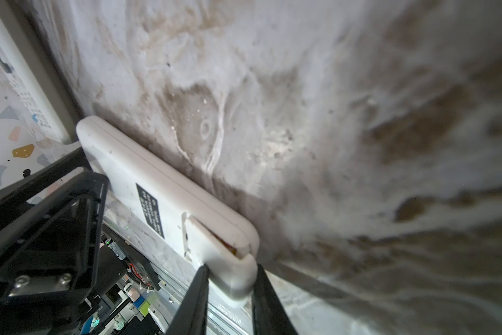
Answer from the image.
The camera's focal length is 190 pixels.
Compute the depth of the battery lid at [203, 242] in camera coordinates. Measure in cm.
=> It's 8.1cm away.
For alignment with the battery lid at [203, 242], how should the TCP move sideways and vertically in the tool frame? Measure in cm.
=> I'd say 1.0cm left and 2.5cm up.
